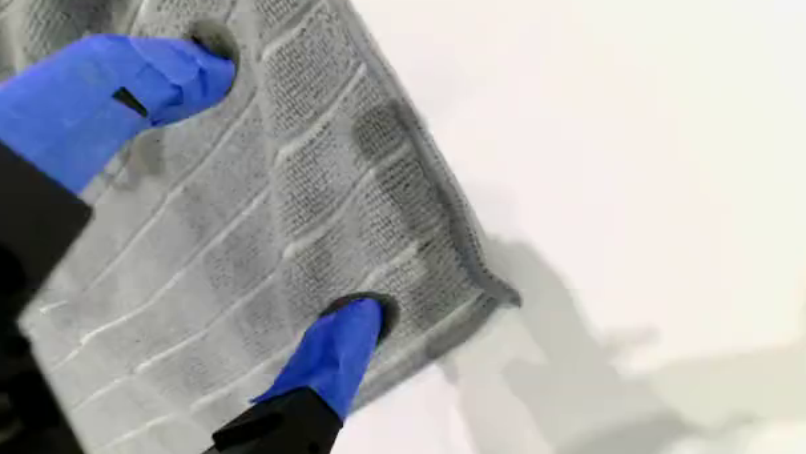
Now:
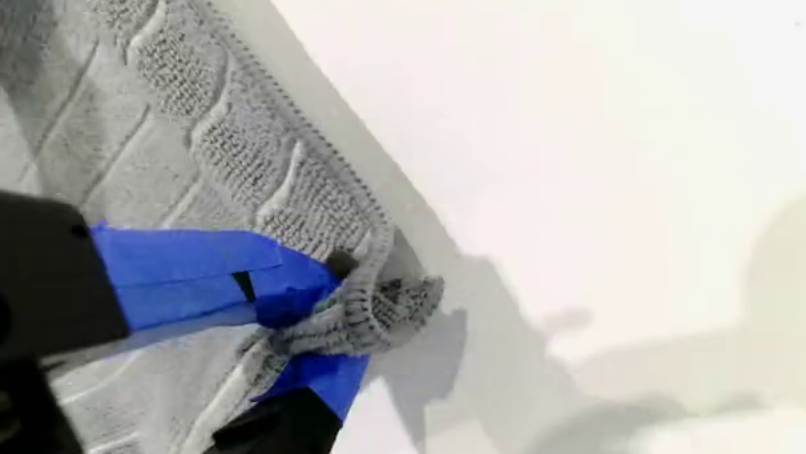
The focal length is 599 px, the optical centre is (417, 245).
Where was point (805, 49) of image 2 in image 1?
out of view
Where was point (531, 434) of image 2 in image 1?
[580, 429]
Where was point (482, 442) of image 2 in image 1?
[533, 433]
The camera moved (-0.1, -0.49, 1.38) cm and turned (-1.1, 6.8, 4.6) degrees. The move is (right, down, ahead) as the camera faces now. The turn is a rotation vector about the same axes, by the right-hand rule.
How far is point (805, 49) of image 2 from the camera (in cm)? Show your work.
Match in image 1: out of view, so can't triangulate
Estimated depth ~ 11.1 cm
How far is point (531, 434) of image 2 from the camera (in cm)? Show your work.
Match in image 1: (580, 429)
Lens distortion: small
Without the rotation = (580, 429) rotated by (1.1, -6.8, -4.6) degrees = (518, 402)
Disparity in y = 402 - 434 = -32 px
Pixels from centre = 402 - 245 = 157 px
Depth = (focal length * move down - pixels from centre * move ahead) / disparity = (599 * (-0.49) - 157 * 1.38) / (-32) = (-293.51 - 216.66) / (-32) = -510.17 / (-32) = 15.9 cm
